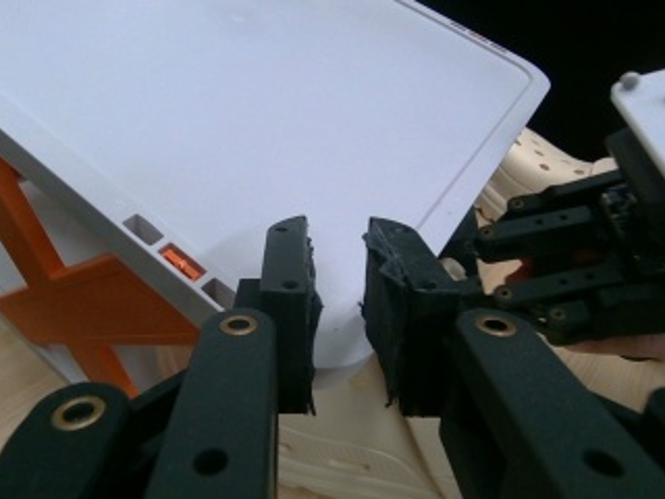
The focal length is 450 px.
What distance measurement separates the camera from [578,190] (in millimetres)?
226

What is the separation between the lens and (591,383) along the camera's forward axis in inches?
14.19

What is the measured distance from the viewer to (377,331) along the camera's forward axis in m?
0.091

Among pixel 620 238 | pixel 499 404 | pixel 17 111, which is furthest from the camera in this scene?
pixel 620 238

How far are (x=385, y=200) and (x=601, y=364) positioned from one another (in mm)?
321

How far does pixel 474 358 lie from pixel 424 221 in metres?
0.080

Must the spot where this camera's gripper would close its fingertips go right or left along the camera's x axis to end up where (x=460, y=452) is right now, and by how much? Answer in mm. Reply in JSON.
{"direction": "right", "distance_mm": 21}

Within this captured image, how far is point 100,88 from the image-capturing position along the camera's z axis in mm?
138

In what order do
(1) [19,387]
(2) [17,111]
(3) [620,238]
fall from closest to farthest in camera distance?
(2) [17,111] → (3) [620,238] → (1) [19,387]

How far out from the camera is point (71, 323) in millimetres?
169

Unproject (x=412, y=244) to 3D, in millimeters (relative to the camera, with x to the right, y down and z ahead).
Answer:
(15, -1, 90)

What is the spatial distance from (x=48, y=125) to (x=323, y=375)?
0.340 feet

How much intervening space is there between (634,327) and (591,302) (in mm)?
17

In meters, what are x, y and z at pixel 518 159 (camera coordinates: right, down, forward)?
(0.169, -0.083, 0.428)

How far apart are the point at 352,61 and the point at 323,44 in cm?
1.6

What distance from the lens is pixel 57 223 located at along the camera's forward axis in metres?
0.286

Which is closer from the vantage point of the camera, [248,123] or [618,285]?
[248,123]

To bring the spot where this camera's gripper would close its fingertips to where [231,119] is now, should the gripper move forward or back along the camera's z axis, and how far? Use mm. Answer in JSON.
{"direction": "forward", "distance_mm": 37}

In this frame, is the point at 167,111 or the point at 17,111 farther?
the point at 167,111

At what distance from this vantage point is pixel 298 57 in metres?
0.190

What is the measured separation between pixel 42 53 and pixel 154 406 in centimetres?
13.5

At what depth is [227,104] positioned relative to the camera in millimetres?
153

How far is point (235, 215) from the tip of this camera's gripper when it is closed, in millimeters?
31

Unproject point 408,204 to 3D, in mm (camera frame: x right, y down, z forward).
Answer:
(24, -15, 150)

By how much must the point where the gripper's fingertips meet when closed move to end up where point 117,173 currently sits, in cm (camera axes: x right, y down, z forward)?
(-5.9, -2.3, 0.6)

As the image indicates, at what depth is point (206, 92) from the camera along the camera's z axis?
0.506 feet

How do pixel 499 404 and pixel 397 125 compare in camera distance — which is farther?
pixel 397 125
